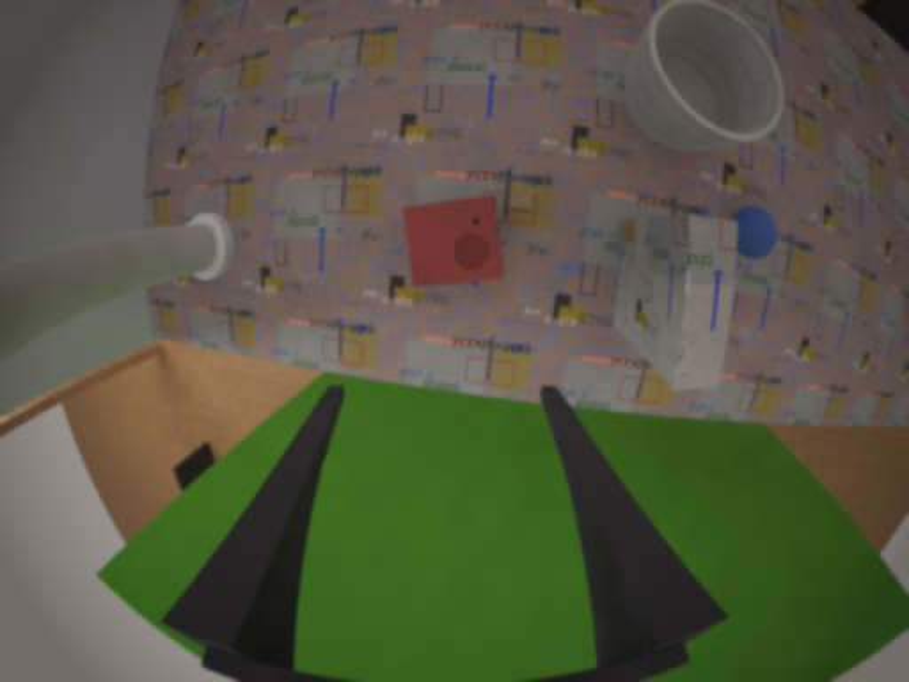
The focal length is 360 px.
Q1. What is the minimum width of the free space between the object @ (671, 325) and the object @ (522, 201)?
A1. 4 inches

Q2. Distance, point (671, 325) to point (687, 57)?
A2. 12 inches

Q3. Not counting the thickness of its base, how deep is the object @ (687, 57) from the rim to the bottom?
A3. 4 inches

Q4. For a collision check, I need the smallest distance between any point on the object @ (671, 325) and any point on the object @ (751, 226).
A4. 3 inches

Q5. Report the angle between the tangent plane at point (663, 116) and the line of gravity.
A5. 3°

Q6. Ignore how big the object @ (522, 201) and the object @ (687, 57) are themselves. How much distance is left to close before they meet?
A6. 5 inches

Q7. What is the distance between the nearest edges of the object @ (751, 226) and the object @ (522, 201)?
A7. 9 inches

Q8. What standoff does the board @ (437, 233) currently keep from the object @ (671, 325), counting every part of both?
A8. 5 inches

